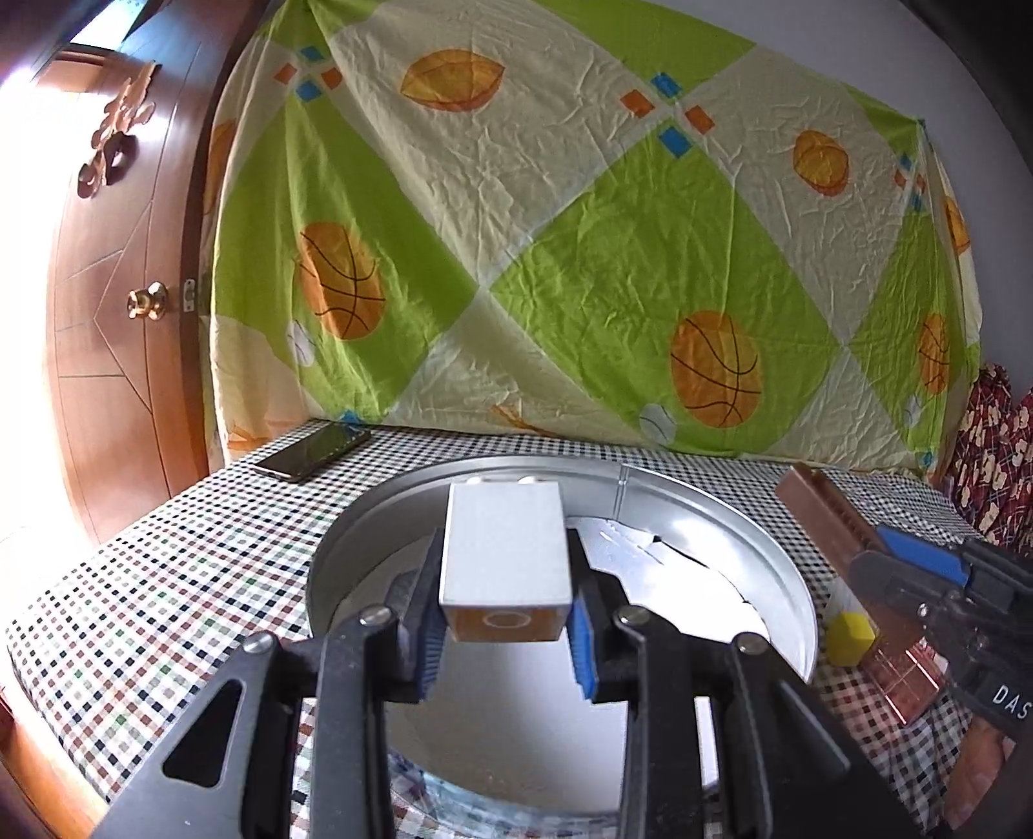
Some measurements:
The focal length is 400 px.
Question: In the photo, is the white block at (x=507, y=566) further right or further left than the dark phone?
Answer: right

Question: For the white block at (x=507, y=566) to reach the dark phone, which depth direction relative to the camera is needed: farther or closer?
Answer: farther

Question: Assess: is the white block at (x=507, y=566) too wide for a finger spread of 1.3 cm? Return a boolean.
Answer: true

